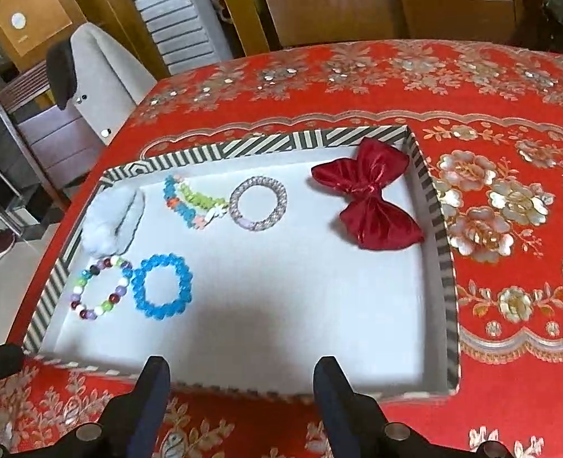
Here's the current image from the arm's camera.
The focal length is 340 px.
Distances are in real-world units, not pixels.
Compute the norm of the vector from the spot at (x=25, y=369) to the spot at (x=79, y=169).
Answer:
Roughly 810 mm in a straight line.
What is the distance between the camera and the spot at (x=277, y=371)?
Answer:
Maybe 210 mm.
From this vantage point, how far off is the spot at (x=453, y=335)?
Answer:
Somewhere near 168 mm.
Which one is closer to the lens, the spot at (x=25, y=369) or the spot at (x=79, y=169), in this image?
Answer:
Should be the spot at (x=25, y=369).
